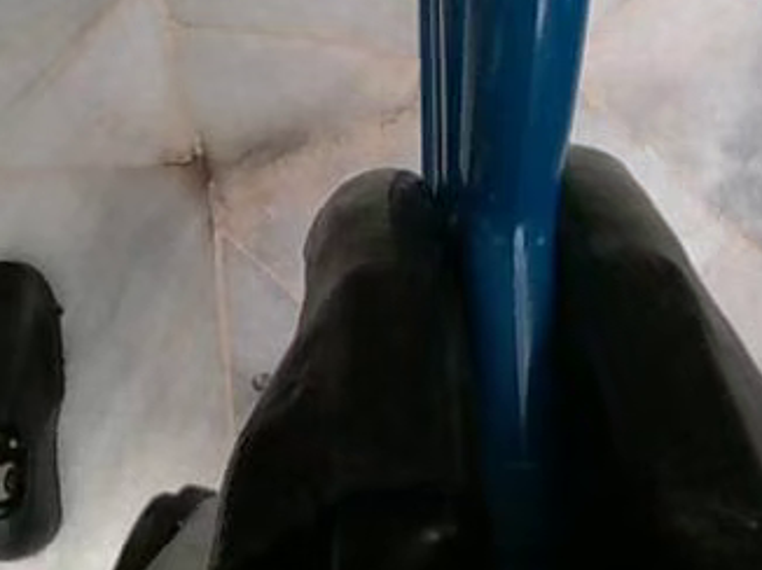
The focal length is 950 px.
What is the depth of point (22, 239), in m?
0.637
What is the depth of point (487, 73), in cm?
6.5
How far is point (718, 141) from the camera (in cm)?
64.4
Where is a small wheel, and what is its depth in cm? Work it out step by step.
Position in the image: (10, 360)
Opposite edges: (9, 262), (9, 559)
Apparent span = 559 - 262 = 297 px
Physical span ≈ 18.8 cm
Distance from the camera = focal length * physical span / apparent span = 950 * 18.8 / 297 = 60.1 cm
